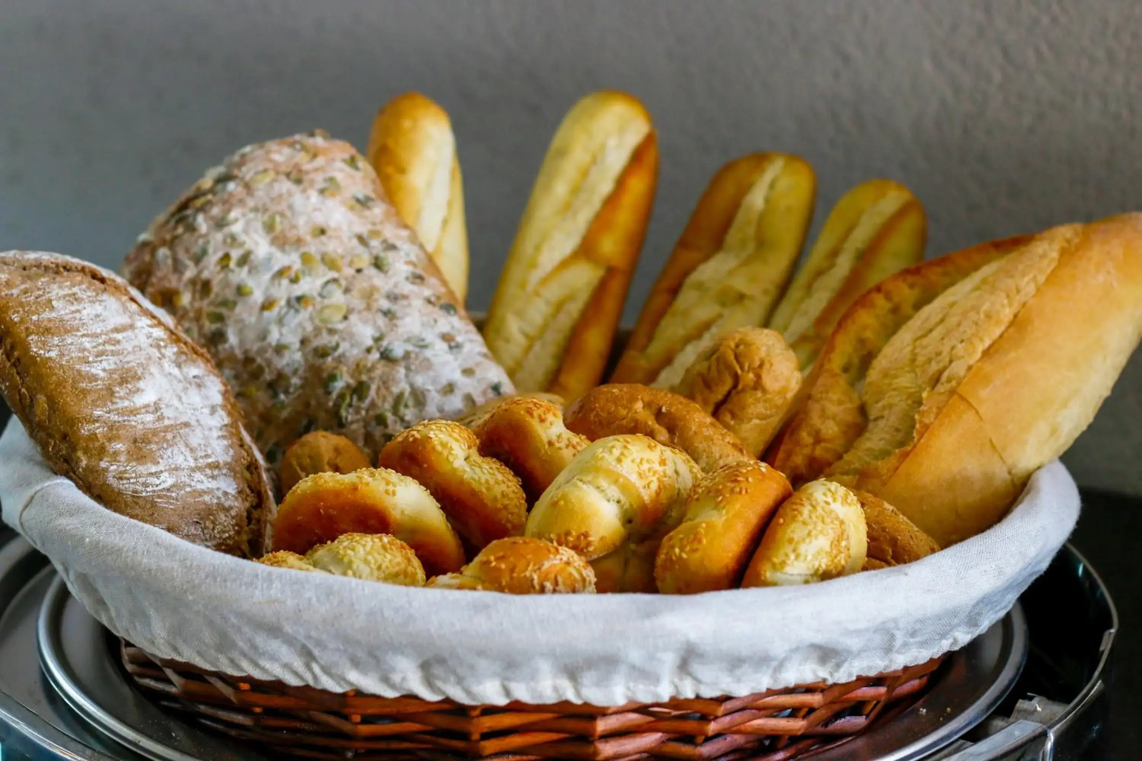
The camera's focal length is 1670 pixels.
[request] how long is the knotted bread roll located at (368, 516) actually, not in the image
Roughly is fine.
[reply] Roughly 9 cm
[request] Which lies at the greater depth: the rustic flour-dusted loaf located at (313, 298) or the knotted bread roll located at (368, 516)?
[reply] The rustic flour-dusted loaf
